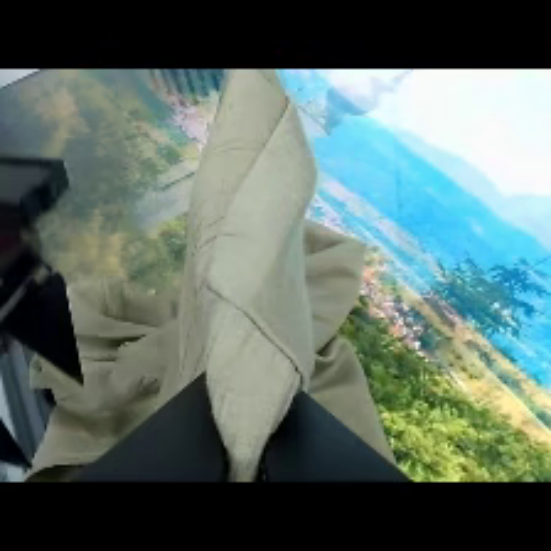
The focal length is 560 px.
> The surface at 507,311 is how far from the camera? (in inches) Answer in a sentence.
The surface at 507,311 lies at roughly 19.0 in from the camera.
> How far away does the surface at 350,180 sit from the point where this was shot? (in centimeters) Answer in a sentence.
The camera is separated from the surface at 350,180 by 63.8 cm.
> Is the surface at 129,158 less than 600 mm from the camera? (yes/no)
no
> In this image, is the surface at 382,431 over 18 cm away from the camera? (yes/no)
yes
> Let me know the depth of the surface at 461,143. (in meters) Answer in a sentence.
In camera coordinates, the surface at 461,143 has a depth of 0.633 m.
